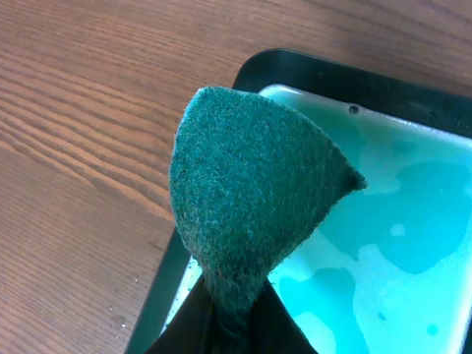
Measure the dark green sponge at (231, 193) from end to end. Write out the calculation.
True span ≈ 4.5 cm
Edge pixels: (185, 245), (302, 115)
Apparent span = √((302 - 185)² + (245 - 115)²) = 175 px
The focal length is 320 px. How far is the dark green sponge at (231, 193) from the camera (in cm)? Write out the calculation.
Distance = focal length · true span / apparent span = 320 · 4.5 / 175 = 8.2 cm
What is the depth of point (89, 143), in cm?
25.8
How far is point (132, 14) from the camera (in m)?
0.277
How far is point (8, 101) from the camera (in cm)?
28.0
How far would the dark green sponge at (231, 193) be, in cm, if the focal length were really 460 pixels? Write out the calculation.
Distance = focal length · true span / apparent span = 460 · 4.5 / 175 = 11.8 cm
